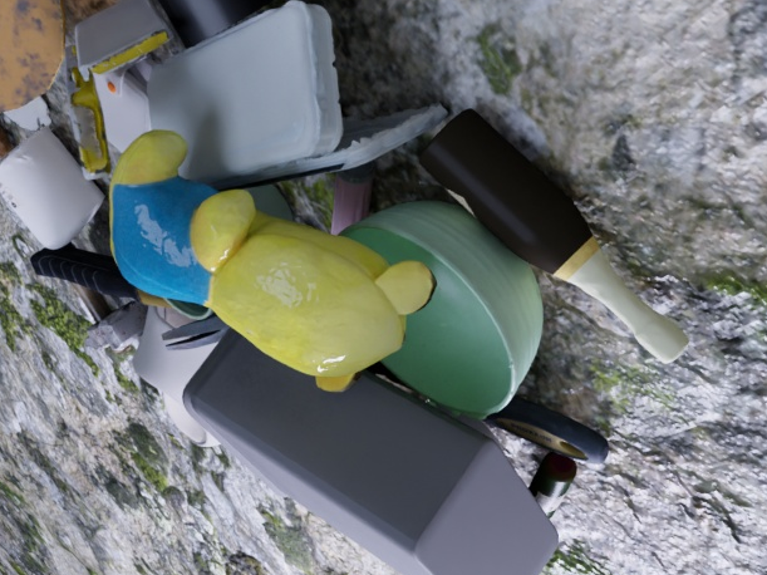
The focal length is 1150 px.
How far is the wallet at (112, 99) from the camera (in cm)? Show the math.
Opposite edges: (86, 68), (119, 154)
Real span parallel to the image plane ~ 7.7 cm
Span in pixels = sqrt((119 - 86)**2 + (154 - 68)**2) = 92 px
Depth = focal length * real span / span in pixels = 1150 * 7.7 / 92 = 96.2 cm
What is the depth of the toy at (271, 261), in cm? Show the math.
Opposite edges: (109, 187), (403, 344)
Real span parallel to the image plane ~ 21.1 cm
Span in pixels = sqrt((403 - 109)**2 + (344 - 187)**2) = 333 px
Depth = focal length * real span / span in pixels = 1150 * 21.1 / 333 = 72.9 cm
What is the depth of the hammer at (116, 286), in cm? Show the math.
Opposite edges: (48, 249), (206, 339)
Real span parallel to the image plane ~ 16.1 cm
Span in pixels = sqrt((206 - 48)**2 + (339 - 249)**2) = 182 px
Depth = focal length * real span / span in pixels = 1150 * 16.1 / 182 = 101.7 cm
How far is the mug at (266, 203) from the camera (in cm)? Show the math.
Opposite edges: (281, 189), (178, 311)
Real span parallel to the image plane ~ 12.3 cm
Span in pixels = sqrt((281 - 178)**2 + (311 - 189)**2) = 160 px
Depth = focal length * real span / span in pixels = 1150 * 12.3 / 160 = 88.4 cm
